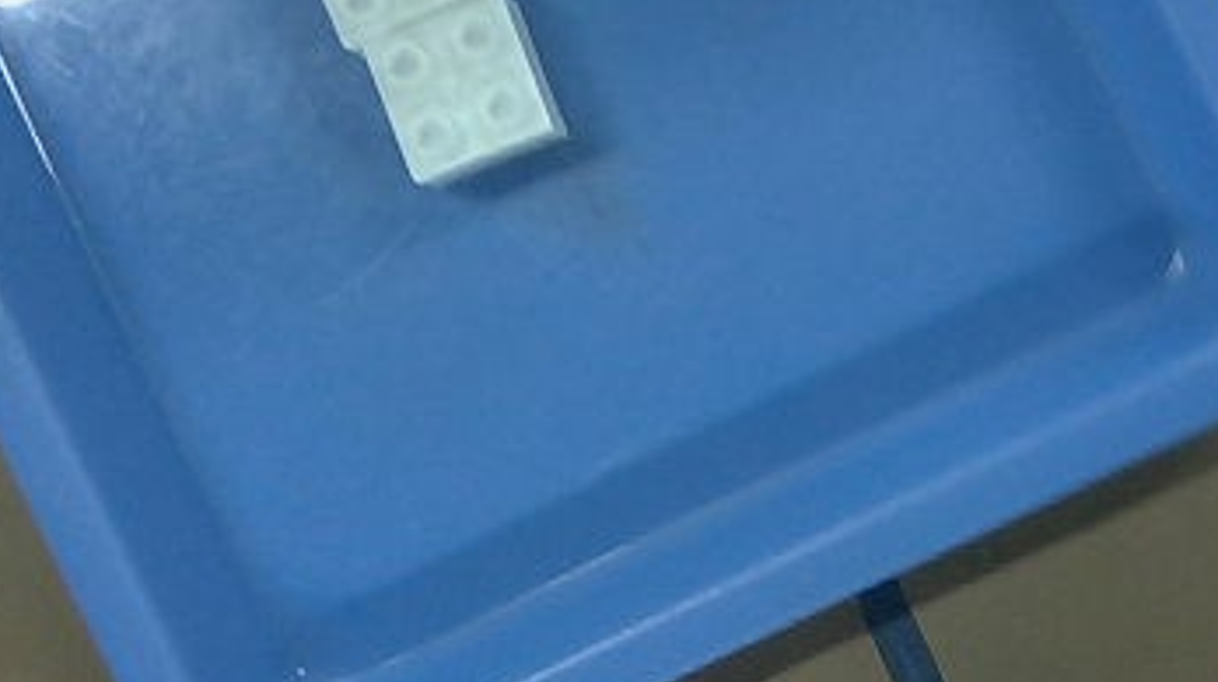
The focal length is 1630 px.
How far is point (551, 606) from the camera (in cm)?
35.5
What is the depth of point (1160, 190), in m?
0.347
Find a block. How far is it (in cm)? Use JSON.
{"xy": [460, 71], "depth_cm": 34.2}
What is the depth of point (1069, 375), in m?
0.339
